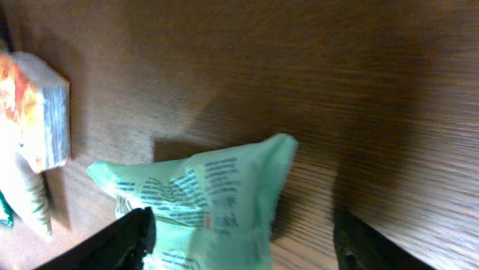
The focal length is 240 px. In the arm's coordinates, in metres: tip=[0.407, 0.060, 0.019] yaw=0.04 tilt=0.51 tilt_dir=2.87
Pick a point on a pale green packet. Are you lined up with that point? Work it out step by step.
Pale green packet: pixel (210, 192)
Spot straight below the gripper: (243, 216)
Gap right in the image ~ -0.016 m
Gap up in the image ~ 0.008 m
Image right, in the arm's axes = (cos(yaw), sin(yaw)) = (cos(0.04), sin(0.04)) = (0.999, 0.040)
Image up, in the arm's axes = (-sin(yaw), cos(yaw)) = (-0.040, 0.999)
Move = gap right * image right + gap up * image up = -0.016 * (0.999, 0.040) + 0.008 * (-0.040, 0.999) = (-0.016, 0.007) m
New position = tip + move = (0.407, 0.060) + (-0.016, 0.007) = (0.391, 0.067) m
Length of the move = sqrt((-0.016)**2 + 0.007**2) = 0.017 m
Lined up (within 0.02 m)? 0.017 < 0.02, so yes
